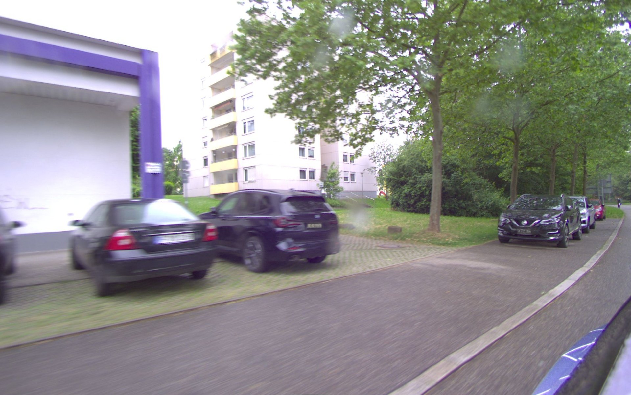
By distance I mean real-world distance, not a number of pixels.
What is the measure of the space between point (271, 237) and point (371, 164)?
4626 cm

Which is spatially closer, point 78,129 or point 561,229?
point 561,229

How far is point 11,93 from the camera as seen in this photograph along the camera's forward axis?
967 cm

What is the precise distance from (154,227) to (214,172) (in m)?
37.9

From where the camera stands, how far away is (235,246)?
24.1ft

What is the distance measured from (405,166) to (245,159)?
1838 centimetres

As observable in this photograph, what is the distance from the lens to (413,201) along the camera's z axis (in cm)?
2497

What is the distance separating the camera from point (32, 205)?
9.87m

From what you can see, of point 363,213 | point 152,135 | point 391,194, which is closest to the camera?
point 363,213

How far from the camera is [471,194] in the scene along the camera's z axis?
23.9 m

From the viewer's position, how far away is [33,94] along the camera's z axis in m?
9.89

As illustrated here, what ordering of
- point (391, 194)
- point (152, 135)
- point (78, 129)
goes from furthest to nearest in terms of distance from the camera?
point (391, 194), point (152, 135), point (78, 129)

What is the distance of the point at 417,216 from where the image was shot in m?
19.6

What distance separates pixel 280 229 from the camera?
6081 millimetres

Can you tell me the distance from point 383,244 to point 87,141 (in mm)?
10253

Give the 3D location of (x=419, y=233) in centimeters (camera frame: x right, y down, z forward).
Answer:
(382, 134, 1148)

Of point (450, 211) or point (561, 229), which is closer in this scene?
point (561, 229)

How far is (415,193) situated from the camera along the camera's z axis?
2462 centimetres

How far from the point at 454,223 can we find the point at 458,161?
8.99m

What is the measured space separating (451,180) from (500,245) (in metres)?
14.4

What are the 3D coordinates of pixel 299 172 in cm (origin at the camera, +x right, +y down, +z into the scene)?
(-141, -245, 3886)

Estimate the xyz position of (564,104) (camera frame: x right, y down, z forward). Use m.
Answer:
(9.68, -3.29, 12.49)

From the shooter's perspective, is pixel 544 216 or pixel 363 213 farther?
pixel 363 213
